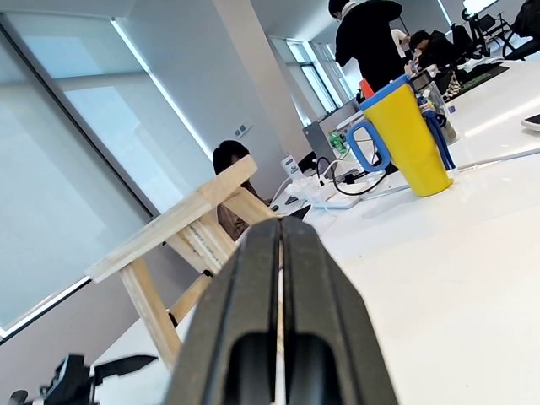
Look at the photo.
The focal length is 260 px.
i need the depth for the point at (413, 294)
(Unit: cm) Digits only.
29.1

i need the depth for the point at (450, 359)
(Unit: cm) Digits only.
21.0

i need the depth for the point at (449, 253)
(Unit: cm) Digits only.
31.3

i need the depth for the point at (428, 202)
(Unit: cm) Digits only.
44.5

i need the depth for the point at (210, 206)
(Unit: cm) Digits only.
23.2

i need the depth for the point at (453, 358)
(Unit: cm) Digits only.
20.8

